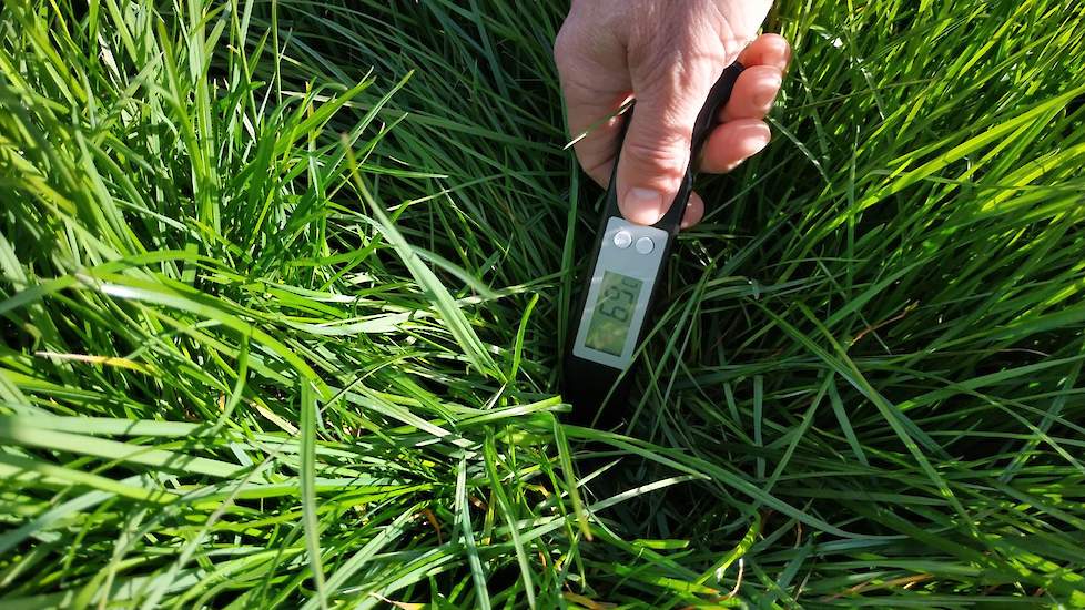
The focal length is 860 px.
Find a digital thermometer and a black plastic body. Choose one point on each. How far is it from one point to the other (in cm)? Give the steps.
Digital thermometer: at (627, 285), depth ≈ 31.5 cm
Black plastic body: at (599, 378), depth ≈ 32.1 cm
Offset across the image ≈ 3.6 cm
Depth offset = 32.1 − 31.5 = 0.6 cm
Distance = √(offset across the image² + depth offset²) = √(3.6² + 0.6²) = 3.6 cm
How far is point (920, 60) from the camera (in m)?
0.311
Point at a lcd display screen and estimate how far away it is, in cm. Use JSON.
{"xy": [614, 313], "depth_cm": 31.4}
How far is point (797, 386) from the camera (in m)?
0.308
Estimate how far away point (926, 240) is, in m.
0.289
